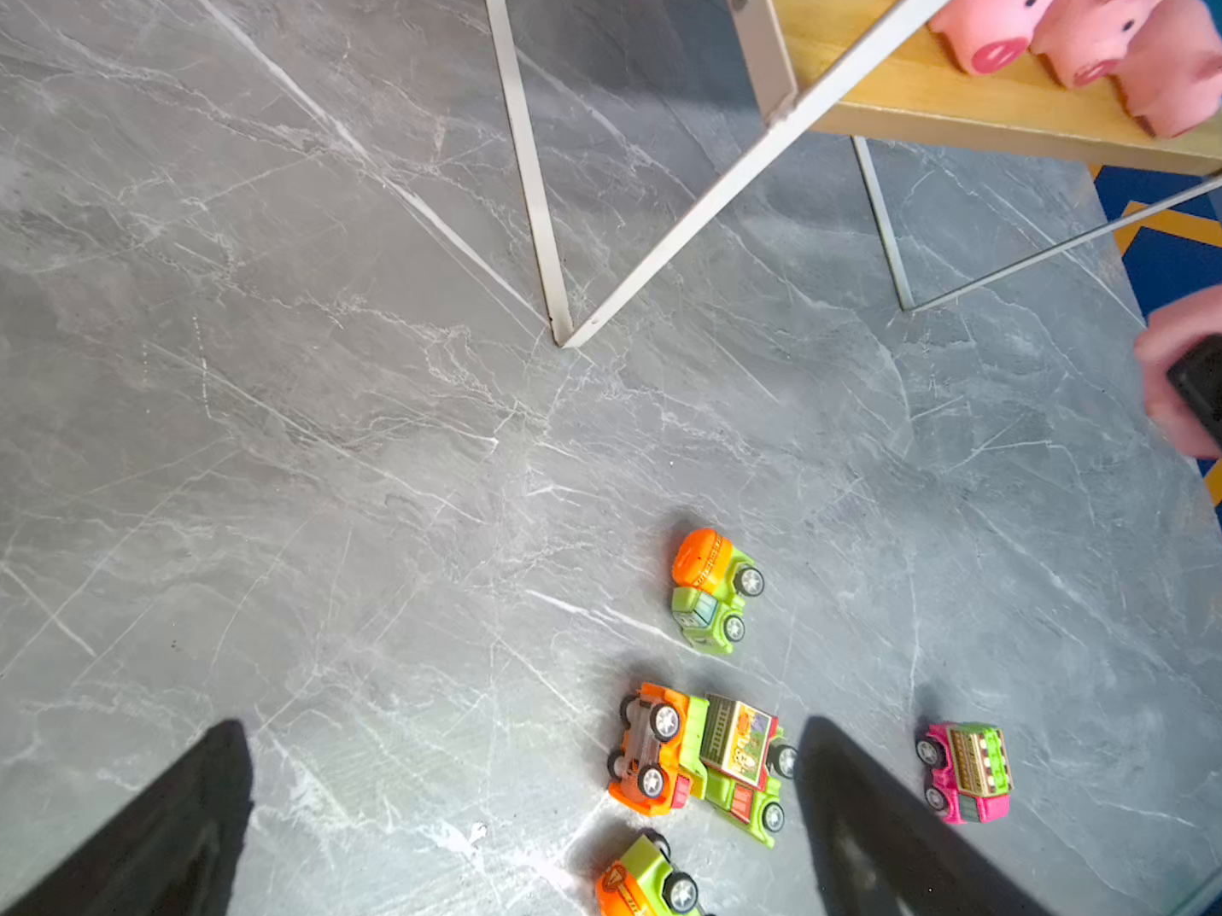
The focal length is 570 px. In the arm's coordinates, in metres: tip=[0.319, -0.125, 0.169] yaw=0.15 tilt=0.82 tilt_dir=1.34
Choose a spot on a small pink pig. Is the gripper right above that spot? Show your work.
Small pink pig: at (1175, 73)
Spot straight below the gripper: (385, 663)
Gap right in the picture ≈ 0.250 m
Gap up in the picture ≈ 0.199 m
Picture right, in the arm's axes = (cos(yaw), sin(yaw)) = (cos(0.15), sin(0.15)) = (0.989, 0.149)
Picture up, in the arm's axes = (-sin(yaw), cos(yaw)) = (-0.149, 0.989)
Move = gap right × picture right + gap up × picture up = 0.250 × (0.989, 0.149) + 0.199 × (-0.149, 0.989) = (0.218, 0.234) m
Goal = tip + move = (0.319, -0.125) + (0.218, 0.234) = (0.537, 0.109) m
Distance to move = √(0.218² + 0.234²) = 0.320 m
Lined up (within 0.02 m)? 0.320 ≥ 0.02, so no
